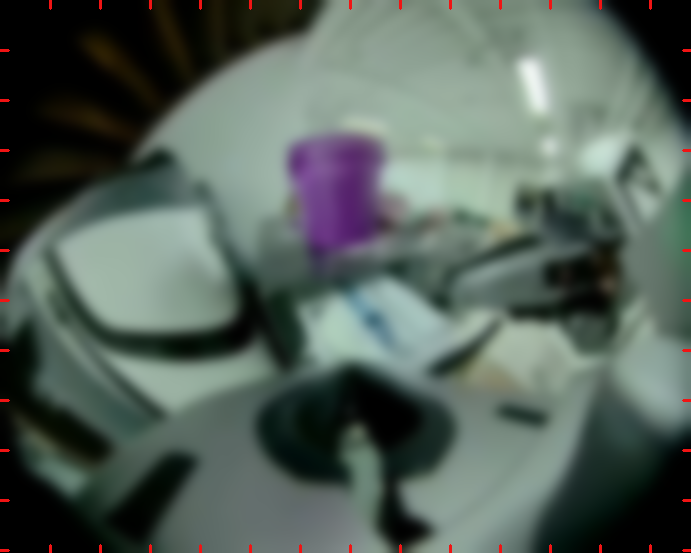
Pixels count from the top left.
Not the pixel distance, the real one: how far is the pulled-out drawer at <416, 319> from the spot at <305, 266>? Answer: 164 mm
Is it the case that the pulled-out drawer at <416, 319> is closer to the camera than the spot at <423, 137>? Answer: yes
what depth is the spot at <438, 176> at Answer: 4419 mm
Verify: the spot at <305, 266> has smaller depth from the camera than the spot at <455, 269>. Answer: no
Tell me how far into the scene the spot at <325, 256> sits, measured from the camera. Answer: 239 mm
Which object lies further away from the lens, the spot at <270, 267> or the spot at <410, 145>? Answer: the spot at <410, 145>
